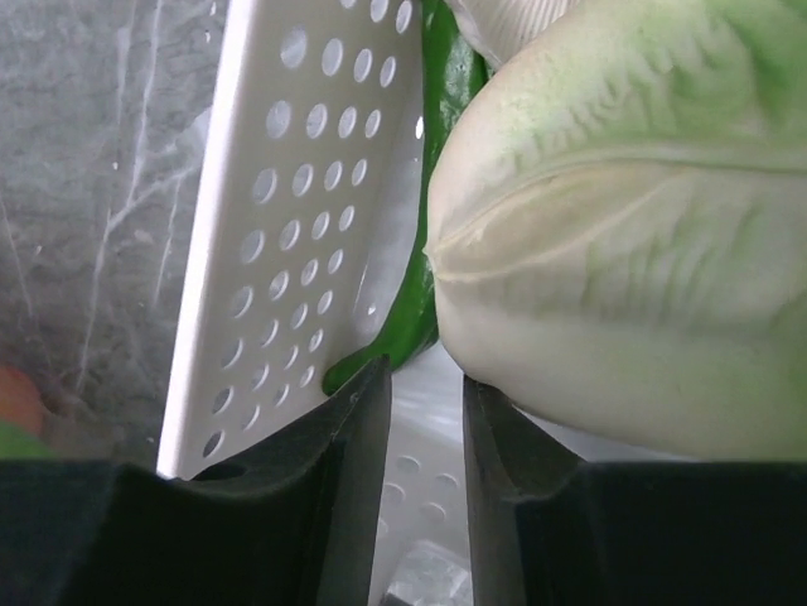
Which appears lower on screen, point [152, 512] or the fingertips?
point [152, 512]
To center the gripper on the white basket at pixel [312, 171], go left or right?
left
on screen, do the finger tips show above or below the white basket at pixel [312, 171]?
below
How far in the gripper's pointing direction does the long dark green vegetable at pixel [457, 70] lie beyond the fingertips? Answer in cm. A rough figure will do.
about 6 cm
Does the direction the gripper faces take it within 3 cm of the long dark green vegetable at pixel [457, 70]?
no
